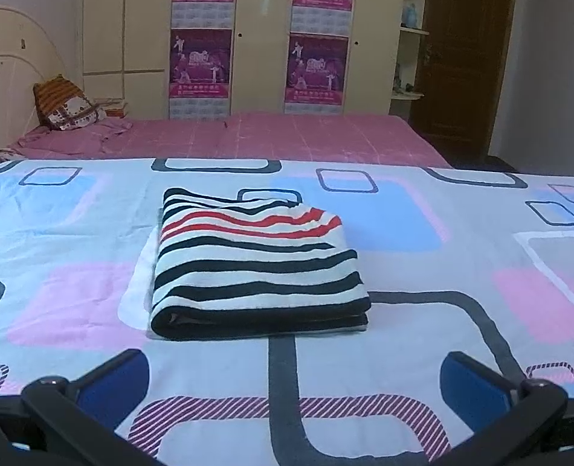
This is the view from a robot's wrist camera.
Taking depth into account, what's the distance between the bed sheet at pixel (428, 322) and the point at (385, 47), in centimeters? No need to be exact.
277
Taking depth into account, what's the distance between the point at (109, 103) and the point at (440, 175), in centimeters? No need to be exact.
237
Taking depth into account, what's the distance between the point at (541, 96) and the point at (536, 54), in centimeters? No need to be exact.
38
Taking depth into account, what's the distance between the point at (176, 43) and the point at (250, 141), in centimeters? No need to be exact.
124
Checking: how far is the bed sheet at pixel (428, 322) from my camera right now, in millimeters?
468
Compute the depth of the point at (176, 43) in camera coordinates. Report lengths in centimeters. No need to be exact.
262
